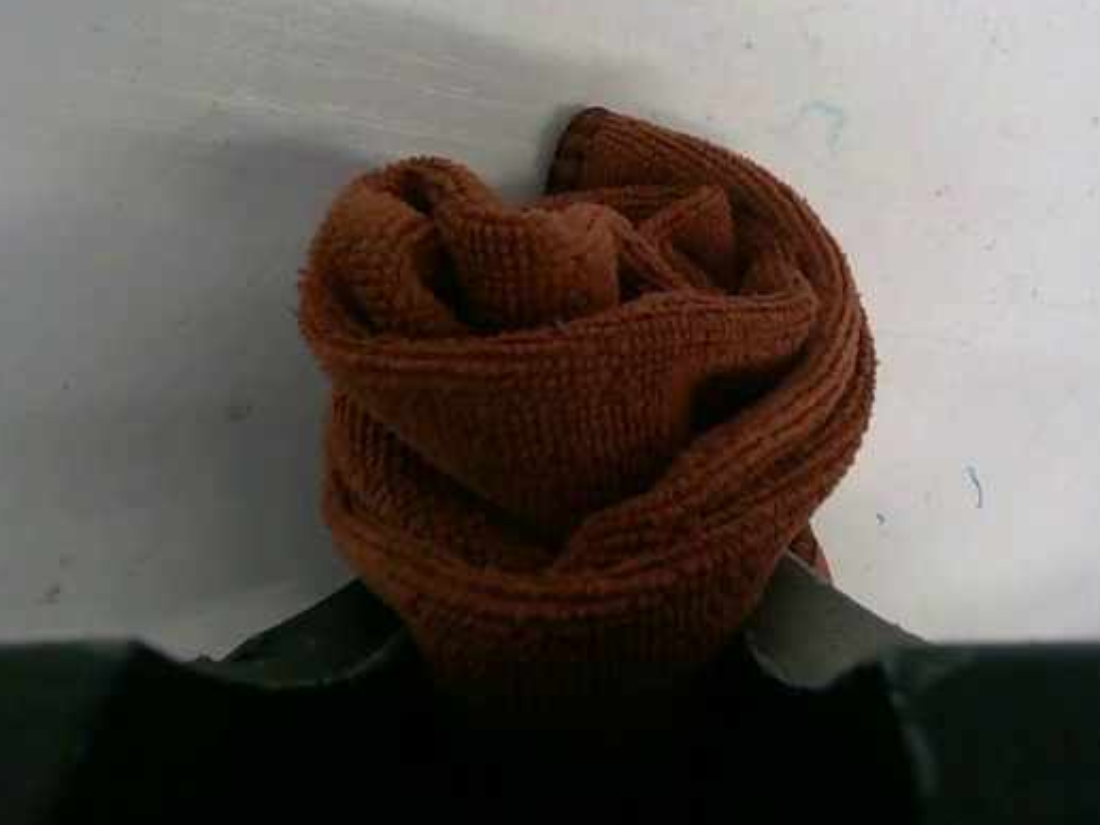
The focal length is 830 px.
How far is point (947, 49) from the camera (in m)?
0.172
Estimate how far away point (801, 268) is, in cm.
10.9
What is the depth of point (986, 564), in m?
0.289
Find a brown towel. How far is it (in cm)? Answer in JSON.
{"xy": [603, 390], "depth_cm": 8.1}
